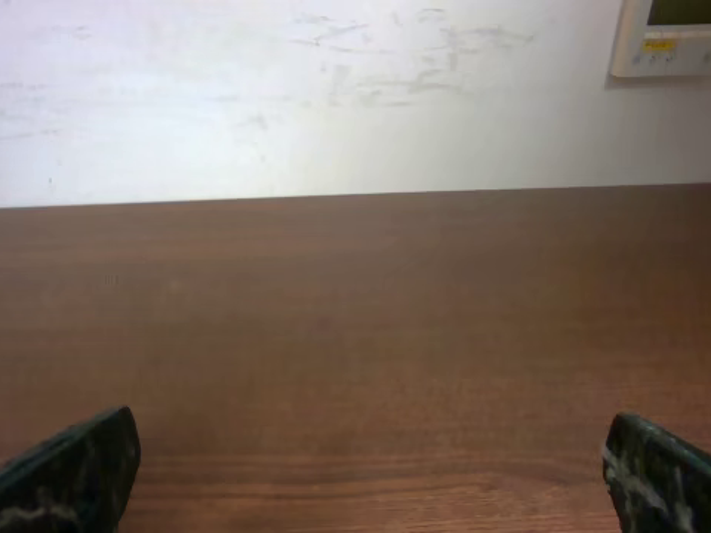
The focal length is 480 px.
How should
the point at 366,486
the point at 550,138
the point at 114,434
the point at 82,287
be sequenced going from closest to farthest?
the point at 114,434 < the point at 366,486 < the point at 82,287 < the point at 550,138

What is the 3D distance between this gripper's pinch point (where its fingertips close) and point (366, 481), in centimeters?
19.8

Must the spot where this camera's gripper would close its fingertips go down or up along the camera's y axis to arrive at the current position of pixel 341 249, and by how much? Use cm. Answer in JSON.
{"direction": "up", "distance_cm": 5.2}

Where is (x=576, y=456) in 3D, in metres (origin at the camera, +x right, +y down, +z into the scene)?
(0.132, 0.113, 0.279)

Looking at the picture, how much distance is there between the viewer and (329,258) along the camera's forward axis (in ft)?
1.595

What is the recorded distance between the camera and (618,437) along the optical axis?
89mm

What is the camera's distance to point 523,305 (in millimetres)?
408

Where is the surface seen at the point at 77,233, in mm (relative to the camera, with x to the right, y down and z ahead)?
(-313, -38, 552)

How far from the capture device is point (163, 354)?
372mm

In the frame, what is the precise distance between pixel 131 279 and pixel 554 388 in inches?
15.13

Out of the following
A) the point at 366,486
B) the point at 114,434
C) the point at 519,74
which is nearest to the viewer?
the point at 114,434

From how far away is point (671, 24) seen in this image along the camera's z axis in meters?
0.515

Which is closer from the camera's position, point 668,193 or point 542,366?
point 542,366

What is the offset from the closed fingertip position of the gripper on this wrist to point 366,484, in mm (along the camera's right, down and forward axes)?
(3, 89, 176)

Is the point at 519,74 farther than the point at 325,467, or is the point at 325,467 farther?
the point at 519,74

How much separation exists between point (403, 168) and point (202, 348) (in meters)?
0.348

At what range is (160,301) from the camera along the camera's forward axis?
0.432 m

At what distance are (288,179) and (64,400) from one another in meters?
0.361

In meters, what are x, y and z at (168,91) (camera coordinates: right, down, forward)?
(-0.212, -0.200, 0.552)

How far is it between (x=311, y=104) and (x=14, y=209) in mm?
399

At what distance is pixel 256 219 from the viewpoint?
565 mm

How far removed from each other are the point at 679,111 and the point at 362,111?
1.297 feet

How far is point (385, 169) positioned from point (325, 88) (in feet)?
0.404

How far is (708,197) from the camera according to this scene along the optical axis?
0.587 metres

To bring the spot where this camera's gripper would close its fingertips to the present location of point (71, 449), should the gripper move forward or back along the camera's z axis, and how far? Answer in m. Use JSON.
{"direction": "back", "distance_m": 0.018}

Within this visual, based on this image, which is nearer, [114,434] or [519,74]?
[114,434]

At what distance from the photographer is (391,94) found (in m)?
0.559
